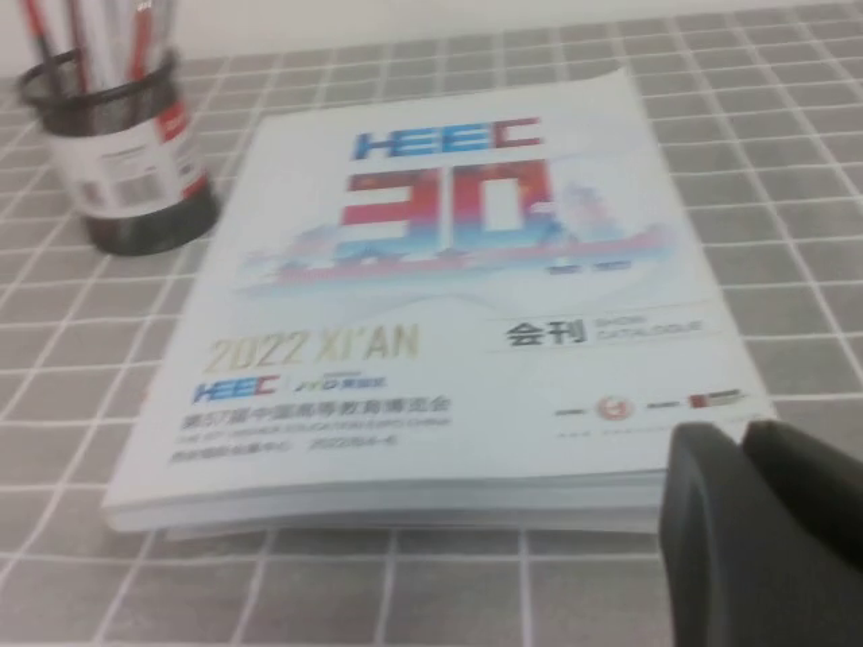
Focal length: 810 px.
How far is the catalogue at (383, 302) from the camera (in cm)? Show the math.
Actual size ≈ 21.3 cm
Opposite edges: (185, 304), (723, 301)
Size in pixels = √((723 − 185)² + (304 − 301)²) = 538 px
Distance = focal length × actual size / size in pixels = 810 × 21.3 / 538 = 32.1 cm
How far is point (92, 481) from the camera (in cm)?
34.6
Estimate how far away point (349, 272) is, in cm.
34.6
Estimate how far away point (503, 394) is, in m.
0.275
